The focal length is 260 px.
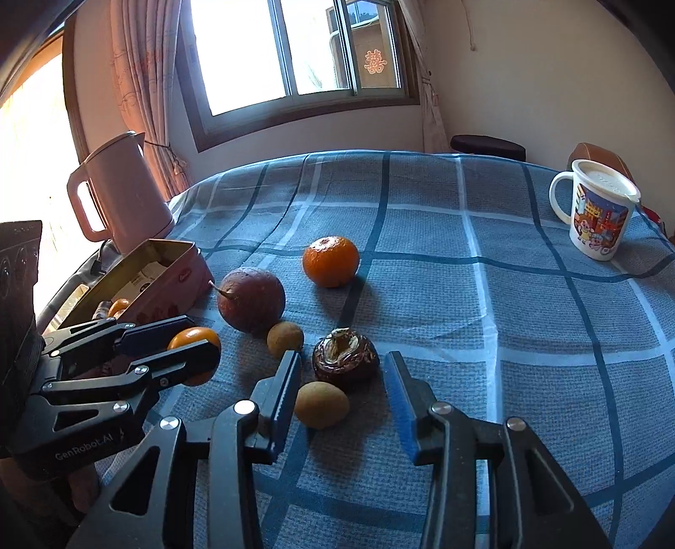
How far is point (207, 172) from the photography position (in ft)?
3.33

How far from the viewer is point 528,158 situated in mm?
1549

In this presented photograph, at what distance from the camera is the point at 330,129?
4.471 feet

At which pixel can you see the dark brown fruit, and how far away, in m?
(346, 357), 0.142 m

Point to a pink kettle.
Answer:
(122,194)

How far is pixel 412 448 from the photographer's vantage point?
67 mm

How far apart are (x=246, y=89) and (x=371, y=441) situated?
5.049 ft

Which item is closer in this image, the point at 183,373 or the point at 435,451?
the point at 435,451

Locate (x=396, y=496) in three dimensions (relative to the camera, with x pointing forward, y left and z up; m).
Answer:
(0.096, -0.027, -0.101)

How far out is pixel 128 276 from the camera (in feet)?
0.89

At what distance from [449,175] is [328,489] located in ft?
1.18

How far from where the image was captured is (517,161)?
0.28 m

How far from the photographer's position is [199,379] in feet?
0.43

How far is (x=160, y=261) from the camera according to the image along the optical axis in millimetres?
313

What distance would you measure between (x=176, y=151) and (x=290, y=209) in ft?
3.16

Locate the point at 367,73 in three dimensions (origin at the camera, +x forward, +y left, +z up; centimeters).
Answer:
(142.5, -19.9, 163.1)

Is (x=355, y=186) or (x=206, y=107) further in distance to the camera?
(x=206, y=107)

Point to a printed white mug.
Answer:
(597, 213)

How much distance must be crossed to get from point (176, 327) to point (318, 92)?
1.66 meters

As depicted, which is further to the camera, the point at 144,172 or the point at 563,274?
the point at 144,172
